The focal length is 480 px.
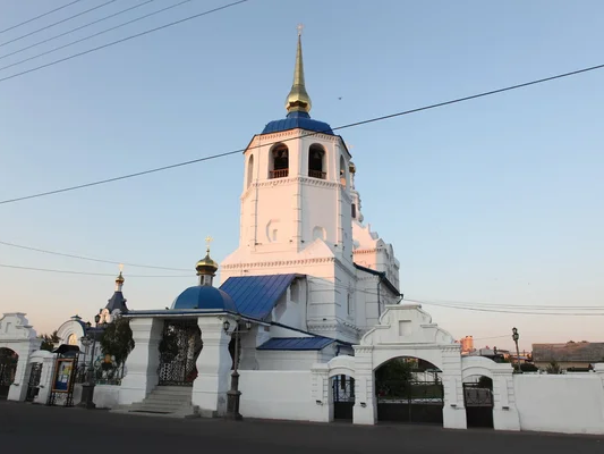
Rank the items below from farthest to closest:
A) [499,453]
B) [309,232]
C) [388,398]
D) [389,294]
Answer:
[389,294]
[309,232]
[388,398]
[499,453]

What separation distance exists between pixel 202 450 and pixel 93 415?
7.69 metres

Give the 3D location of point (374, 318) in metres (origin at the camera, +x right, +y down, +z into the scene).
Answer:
(4.54, 5.71, 30.14)

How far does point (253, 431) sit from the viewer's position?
1184 centimetres

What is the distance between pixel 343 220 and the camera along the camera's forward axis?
28071 millimetres

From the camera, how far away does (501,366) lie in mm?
13708

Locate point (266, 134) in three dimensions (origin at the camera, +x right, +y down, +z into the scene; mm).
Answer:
(-2041, -5365, 27930)

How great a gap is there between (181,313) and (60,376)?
19.9ft

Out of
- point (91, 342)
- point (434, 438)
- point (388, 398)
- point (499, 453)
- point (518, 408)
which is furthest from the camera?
point (91, 342)

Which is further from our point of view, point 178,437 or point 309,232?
point 309,232

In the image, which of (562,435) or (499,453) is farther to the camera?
(562,435)

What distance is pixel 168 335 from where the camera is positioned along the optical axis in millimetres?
18295

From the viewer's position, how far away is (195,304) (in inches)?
680

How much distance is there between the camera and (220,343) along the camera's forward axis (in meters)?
16.1

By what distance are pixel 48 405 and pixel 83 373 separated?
2075 mm

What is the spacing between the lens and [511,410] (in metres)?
13.4

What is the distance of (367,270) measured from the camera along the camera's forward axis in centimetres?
3097

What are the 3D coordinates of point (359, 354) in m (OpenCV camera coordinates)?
(1.81, 4.00, 15.10)

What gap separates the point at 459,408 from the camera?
1382cm

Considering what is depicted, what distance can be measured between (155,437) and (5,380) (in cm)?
1525

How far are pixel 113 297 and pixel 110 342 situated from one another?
947 inches

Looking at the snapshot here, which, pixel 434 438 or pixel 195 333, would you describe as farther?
pixel 195 333

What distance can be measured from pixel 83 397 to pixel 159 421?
6.16 meters
